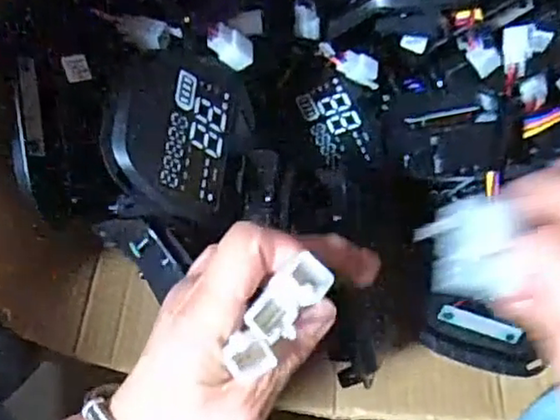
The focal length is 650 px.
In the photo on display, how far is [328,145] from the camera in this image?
51.5 cm

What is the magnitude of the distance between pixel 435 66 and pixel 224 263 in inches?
13.68

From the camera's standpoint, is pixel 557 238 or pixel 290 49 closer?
pixel 557 238

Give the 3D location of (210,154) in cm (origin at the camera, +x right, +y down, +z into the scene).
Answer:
(-4.3, -3.3, 40.0)

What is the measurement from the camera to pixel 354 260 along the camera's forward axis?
0.29m

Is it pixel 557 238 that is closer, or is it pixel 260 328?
pixel 557 238

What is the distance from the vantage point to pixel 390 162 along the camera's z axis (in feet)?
1.63

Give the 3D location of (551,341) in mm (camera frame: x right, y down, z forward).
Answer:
(93, 46, 233)

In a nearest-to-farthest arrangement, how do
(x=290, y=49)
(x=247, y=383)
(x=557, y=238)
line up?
(x=557, y=238)
(x=247, y=383)
(x=290, y=49)

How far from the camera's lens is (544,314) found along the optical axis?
0.751 feet

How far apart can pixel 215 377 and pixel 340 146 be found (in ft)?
0.96

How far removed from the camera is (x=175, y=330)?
0.26 metres

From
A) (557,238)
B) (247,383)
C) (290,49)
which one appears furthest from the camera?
(290,49)

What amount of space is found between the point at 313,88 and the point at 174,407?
32.8cm

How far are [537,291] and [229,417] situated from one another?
0.402 ft

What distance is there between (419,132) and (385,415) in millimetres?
207

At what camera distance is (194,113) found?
15.74 inches

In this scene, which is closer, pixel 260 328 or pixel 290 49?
pixel 260 328

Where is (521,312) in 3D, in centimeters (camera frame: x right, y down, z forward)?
(8.3, 3.7, 23.5)

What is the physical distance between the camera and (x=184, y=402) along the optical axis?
0.835 ft

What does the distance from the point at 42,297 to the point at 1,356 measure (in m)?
0.06

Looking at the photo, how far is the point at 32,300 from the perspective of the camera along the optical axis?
0.40m

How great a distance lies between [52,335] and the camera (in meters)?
0.40
